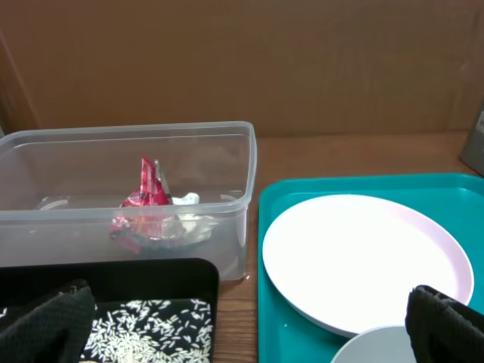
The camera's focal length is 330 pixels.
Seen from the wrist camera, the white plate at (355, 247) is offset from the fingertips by 107 mm to the right.
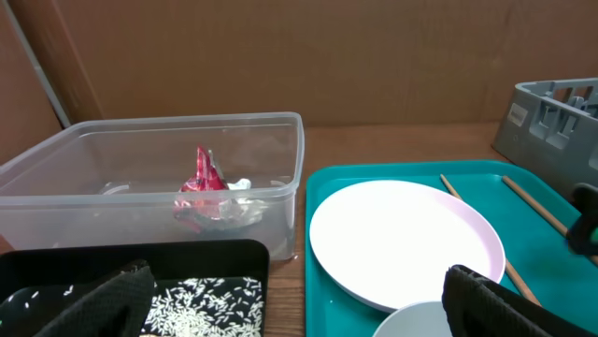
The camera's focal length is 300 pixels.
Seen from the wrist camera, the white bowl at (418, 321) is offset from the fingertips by 84 mm to the right.
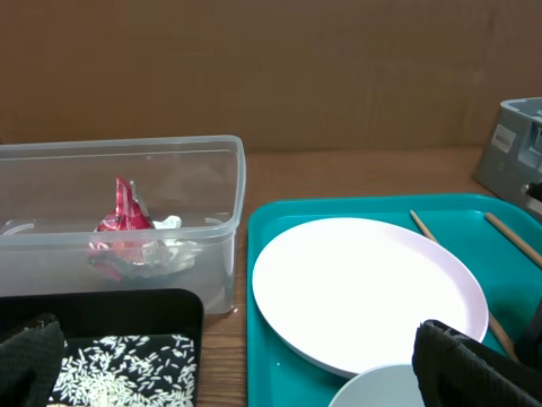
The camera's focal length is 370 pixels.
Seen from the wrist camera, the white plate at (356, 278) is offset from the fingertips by 107 mm to the right.
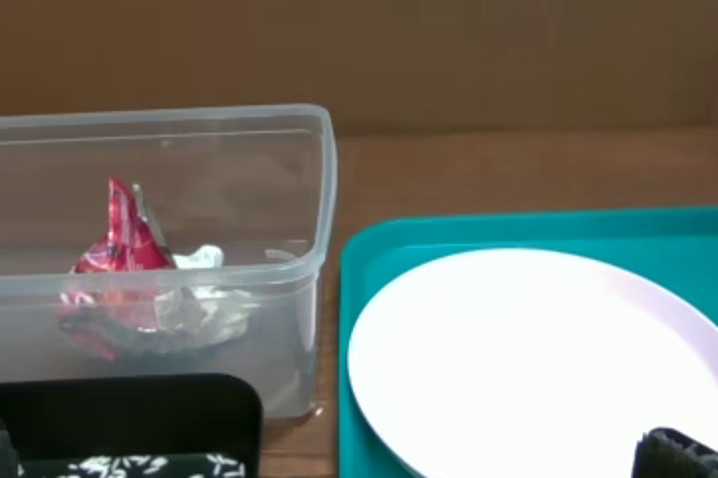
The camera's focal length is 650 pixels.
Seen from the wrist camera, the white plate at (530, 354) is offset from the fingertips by 107 mm to the right.
